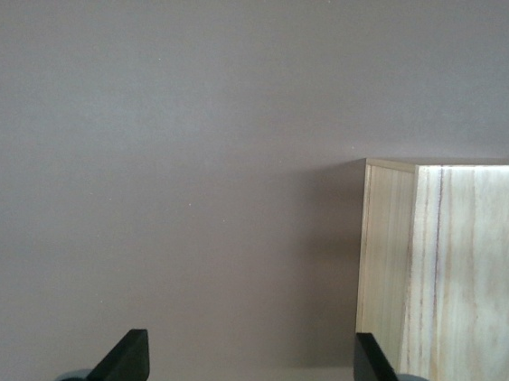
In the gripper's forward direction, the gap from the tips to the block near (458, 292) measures 27 cm.
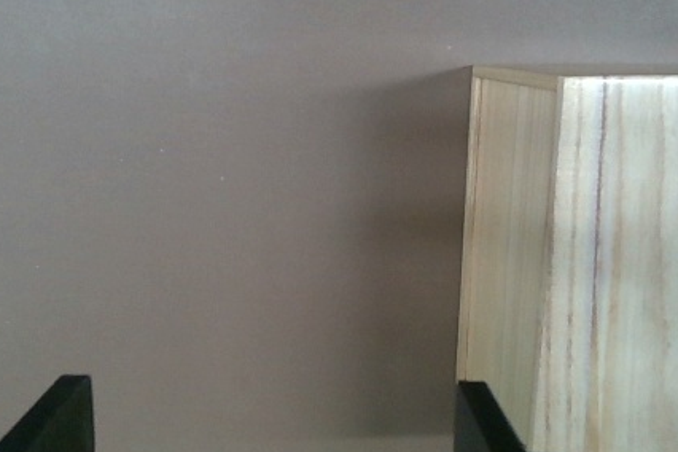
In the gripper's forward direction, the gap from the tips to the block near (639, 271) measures 26 cm.
